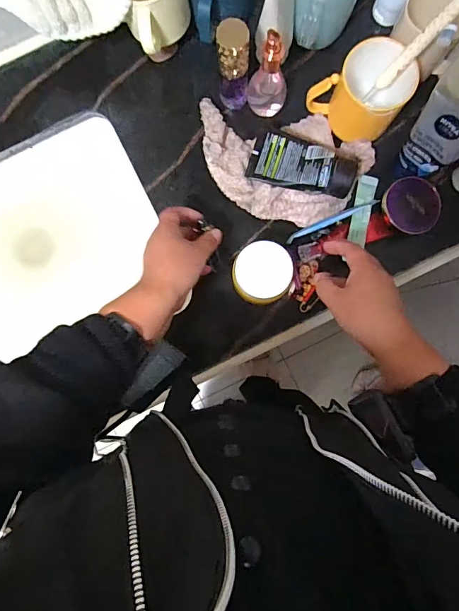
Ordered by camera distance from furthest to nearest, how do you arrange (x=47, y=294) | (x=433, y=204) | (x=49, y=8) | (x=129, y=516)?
(x=47, y=294), (x=433, y=204), (x=49, y=8), (x=129, y=516)

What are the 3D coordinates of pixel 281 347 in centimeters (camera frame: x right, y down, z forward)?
(16.4, 13.3, 126.9)

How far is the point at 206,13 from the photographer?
1.579ft

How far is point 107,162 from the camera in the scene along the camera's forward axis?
681 millimetres

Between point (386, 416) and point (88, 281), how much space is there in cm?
54.6

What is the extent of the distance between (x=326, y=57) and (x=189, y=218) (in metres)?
0.30

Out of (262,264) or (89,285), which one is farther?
(89,285)

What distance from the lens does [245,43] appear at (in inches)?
17.57

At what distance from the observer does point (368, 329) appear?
0.39 metres

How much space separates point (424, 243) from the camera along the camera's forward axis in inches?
23.08

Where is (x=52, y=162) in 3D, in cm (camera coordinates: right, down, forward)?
(-28.1, -22.7, 66.0)

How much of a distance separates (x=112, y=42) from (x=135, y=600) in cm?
66.4

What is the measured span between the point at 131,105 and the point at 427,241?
45.2 cm

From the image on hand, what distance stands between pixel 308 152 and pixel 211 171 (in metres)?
0.12

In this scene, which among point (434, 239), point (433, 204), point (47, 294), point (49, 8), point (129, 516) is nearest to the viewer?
point (129, 516)

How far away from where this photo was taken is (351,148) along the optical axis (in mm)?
538

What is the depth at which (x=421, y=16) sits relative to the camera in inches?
19.10

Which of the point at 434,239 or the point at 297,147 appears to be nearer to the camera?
the point at 297,147

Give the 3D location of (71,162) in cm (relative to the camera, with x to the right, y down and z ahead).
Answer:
(-25.5, -23.1, 67.1)

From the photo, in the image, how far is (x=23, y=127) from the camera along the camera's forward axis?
0.56m

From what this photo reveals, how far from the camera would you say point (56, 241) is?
69.5 centimetres

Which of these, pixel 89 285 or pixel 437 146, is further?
pixel 89 285

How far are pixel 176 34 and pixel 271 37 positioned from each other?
0.501ft
